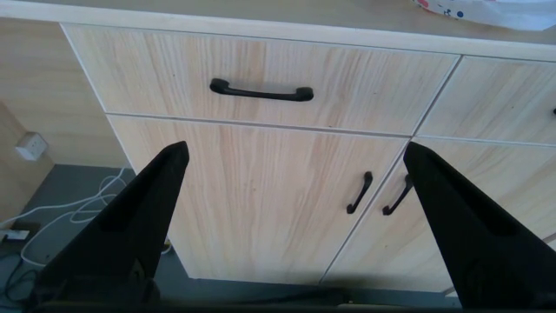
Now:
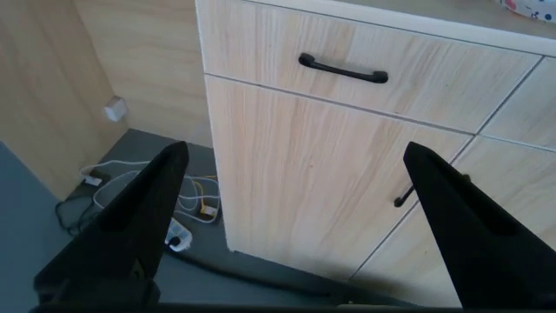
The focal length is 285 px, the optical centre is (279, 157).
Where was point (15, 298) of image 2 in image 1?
out of view
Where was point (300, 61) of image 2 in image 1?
[212, 88]
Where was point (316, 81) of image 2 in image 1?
[237, 106]
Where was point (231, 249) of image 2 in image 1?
[192, 277]
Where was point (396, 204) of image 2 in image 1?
[349, 211]
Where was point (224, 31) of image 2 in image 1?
[114, 65]
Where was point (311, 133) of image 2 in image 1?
[245, 158]
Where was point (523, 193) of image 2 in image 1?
hidden
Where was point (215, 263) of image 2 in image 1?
[179, 295]
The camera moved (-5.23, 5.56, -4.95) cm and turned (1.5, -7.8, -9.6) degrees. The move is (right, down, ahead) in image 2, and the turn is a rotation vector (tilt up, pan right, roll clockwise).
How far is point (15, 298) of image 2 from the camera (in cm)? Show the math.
Same point in image 1: out of view, so can't triangulate
Estimated depth ≈ 90.9 cm
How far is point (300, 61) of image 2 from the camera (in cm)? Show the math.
Same point in image 1: (212, 88)
Lens distortion: small
Corrected for the turn = (212, 88) rotated by (-1.5, 7.8, 9.6) degrees = (263, 90)
Parallax in x = 263 - 300 = -37 px
Pixels from centre = 263 - 279 = -16 px
Depth = (focal length × move right - pixels from centre × move ahead) / parallax = (285 × (-5.23) - (-16) × (-4.95)) / (-37) = (-1490.55 - 79.2) / (-37) = -1569.75 / (-37) = 42.4 cm
